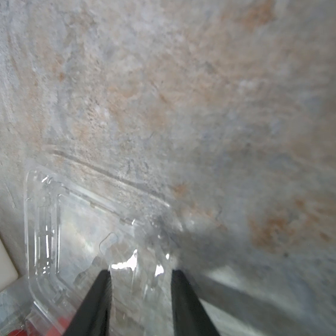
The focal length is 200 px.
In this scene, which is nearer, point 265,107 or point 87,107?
point 265,107

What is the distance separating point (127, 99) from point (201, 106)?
34mm

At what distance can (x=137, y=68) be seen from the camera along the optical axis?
0.270ft

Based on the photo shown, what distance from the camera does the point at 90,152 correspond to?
4.27 inches

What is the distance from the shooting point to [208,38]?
6.8cm

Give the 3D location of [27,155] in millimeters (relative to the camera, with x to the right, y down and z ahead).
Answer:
(-109, -9, 143)

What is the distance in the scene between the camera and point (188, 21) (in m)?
0.07

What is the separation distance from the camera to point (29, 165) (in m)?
0.14

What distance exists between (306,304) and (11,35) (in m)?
0.20

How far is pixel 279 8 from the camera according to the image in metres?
0.06

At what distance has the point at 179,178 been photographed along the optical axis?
0.284 ft

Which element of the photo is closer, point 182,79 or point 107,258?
point 182,79

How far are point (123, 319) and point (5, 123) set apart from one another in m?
0.17

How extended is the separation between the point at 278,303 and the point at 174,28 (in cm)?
10.1

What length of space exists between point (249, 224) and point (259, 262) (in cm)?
1.4

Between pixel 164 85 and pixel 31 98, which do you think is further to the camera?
pixel 31 98

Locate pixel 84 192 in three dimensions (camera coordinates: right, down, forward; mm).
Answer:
(-53, 14, 120)

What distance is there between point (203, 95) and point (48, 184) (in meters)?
0.12

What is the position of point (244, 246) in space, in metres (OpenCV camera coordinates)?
(0.028, 0.028, 0.081)

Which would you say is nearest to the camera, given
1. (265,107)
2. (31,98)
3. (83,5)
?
(265,107)

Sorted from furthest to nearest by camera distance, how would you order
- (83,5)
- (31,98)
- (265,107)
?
(31,98) > (83,5) > (265,107)

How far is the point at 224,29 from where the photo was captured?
0.215 ft

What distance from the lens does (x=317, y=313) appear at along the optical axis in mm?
75
